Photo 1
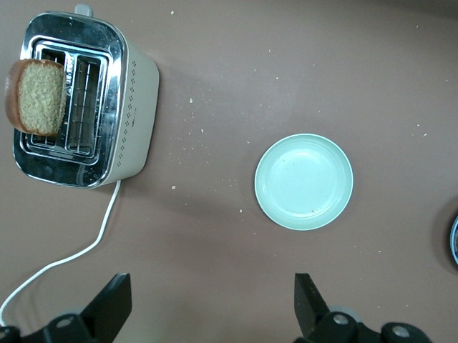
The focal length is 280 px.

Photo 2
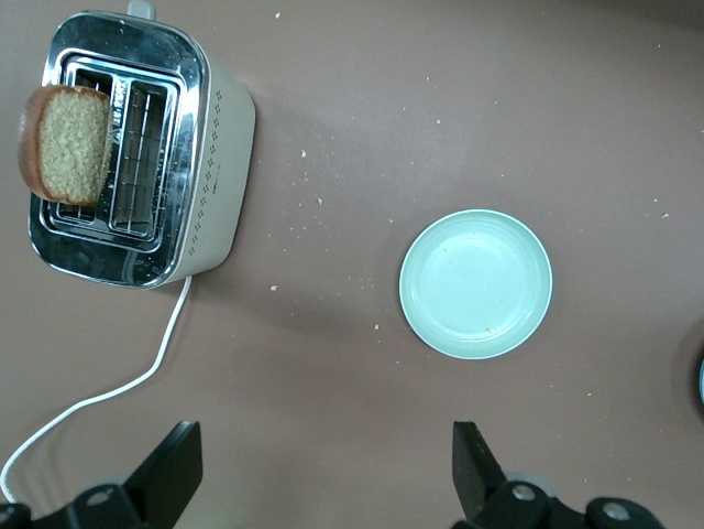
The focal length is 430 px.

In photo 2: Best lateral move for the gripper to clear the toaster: right.
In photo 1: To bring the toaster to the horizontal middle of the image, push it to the right.
